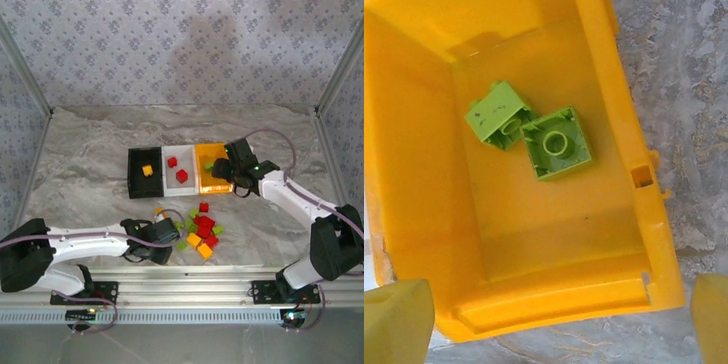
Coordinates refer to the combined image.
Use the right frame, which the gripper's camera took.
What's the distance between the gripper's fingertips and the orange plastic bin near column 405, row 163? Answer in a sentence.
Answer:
The separation between the fingertips and the orange plastic bin near column 405, row 163 measures 11.7 cm.
